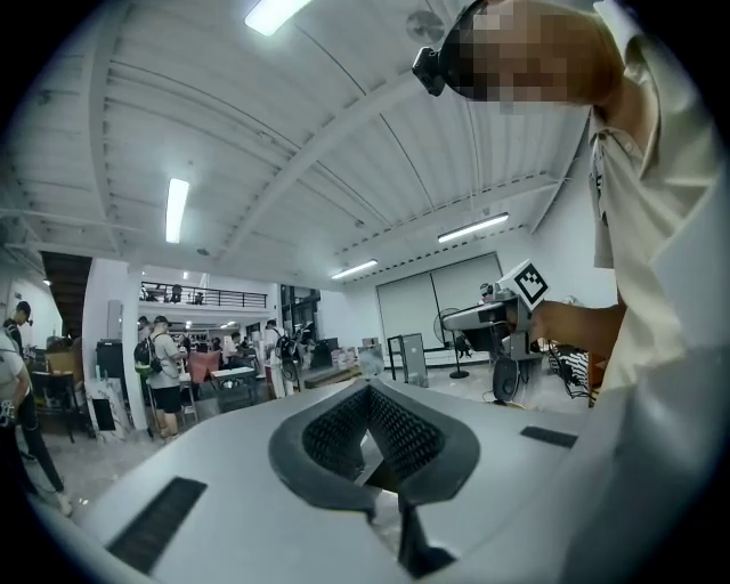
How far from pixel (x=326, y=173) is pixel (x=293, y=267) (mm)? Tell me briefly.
The Euclidean distance from pixel (x=293, y=267) to pixel (x=326, y=173) measures 2667 millimeters.
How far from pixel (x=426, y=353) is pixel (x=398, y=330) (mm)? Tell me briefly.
The Euclidean distance from pixel (x=398, y=330) to pixel (x=426, y=353) measures 1012 millimeters.
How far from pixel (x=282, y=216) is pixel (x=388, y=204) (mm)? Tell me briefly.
The Euclidean distance from pixel (x=388, y=204) to pixel (x=282, y=216) measures 1502 millimeters.
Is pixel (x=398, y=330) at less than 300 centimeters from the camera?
nope
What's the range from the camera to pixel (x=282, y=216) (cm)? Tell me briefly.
In camera coordinates, pixel (x=282, y=216) has a depth of 214.2 centimeters.
